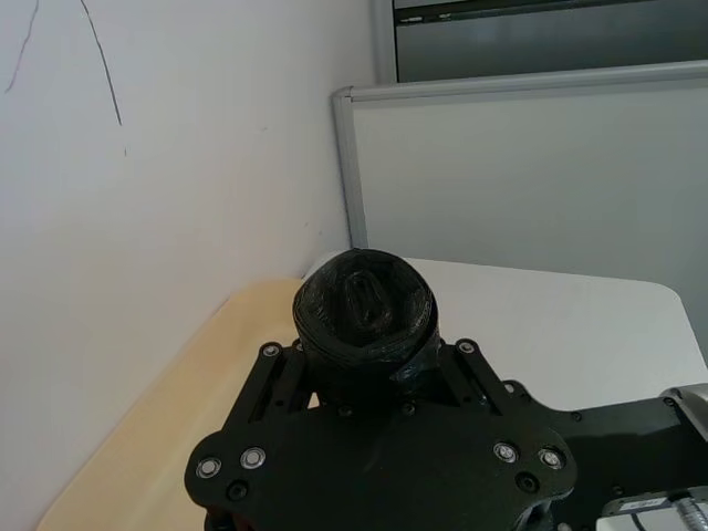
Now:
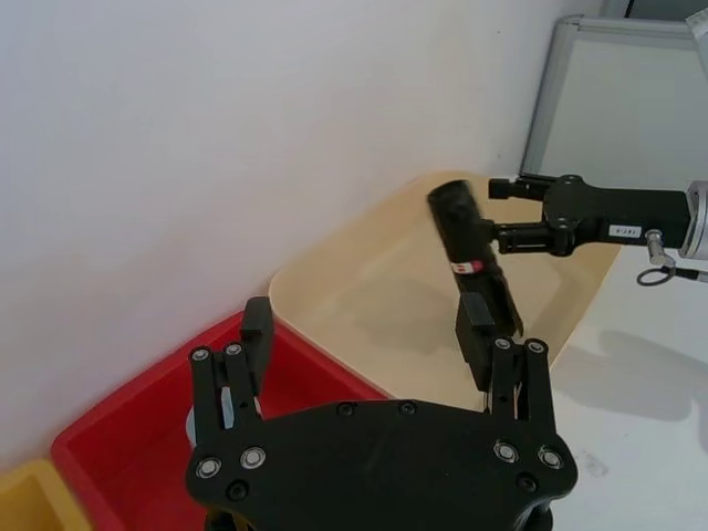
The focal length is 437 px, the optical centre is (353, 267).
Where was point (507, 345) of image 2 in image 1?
on the gripper
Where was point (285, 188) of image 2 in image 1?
[22, 390]
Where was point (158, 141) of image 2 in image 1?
out of view
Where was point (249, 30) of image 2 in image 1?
out of view
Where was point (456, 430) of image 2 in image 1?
on the gripper
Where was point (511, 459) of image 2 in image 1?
on the gripper
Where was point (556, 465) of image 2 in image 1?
on the gripper
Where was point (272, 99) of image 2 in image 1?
out of view
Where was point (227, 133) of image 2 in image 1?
out of view
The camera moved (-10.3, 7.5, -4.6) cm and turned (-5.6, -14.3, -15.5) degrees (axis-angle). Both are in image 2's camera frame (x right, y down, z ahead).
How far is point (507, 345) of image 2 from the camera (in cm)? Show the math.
Same point in image 1: it moves with the camera, so can't triangulate
Depth ≈ 15.4 cm
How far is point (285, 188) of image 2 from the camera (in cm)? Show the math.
Same point in image 1: (22, 390)
Lens distortion: small
Without the rotation = (22, 390) rotated by (5.6, 14.3, 15.5) degrees = (159, 267)
Disparity in x = 159 - 285 = -126 px
Pixels from centre = 159 - 353 = -194 px
Depth = (focal length * move right - pixels from centre * move ahead) / disparity = (437 * (-10.3) - (-194) * (-4.6)) / (-126) = (-4501.1 - 892.4) / (-126) = -5393.5 / (-126) = 42.8 cm
